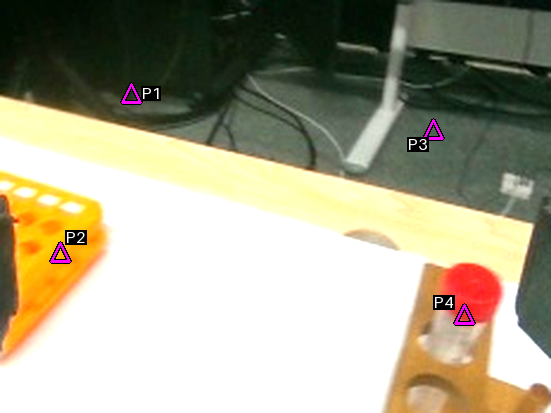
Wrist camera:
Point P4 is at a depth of 197mm.
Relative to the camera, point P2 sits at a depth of 325mm.
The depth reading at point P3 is 1730mm.
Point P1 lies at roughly 1631mm from the camera.
